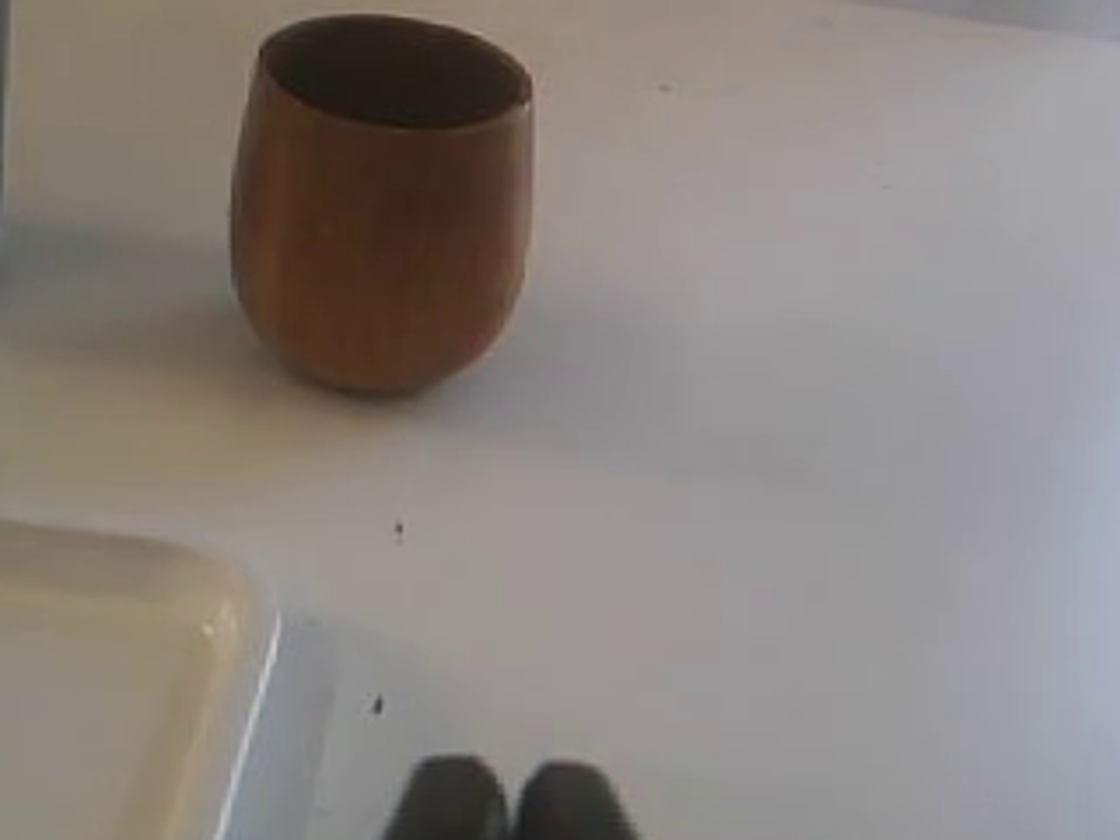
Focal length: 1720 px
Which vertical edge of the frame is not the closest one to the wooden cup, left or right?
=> Right
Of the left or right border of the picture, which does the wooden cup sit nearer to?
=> Left
